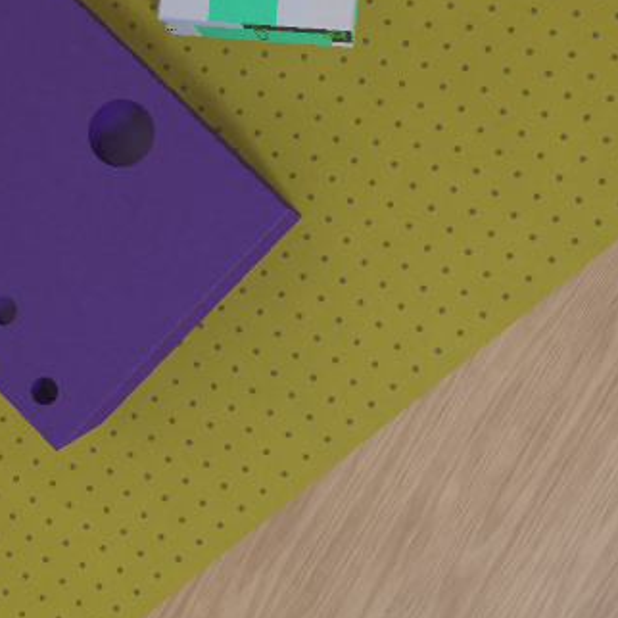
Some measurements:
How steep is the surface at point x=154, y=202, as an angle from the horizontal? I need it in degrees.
0
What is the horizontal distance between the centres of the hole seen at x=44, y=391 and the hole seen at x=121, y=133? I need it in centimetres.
10
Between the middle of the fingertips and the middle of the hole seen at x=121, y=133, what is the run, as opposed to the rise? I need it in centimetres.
11
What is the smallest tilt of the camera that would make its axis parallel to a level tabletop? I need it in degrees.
84
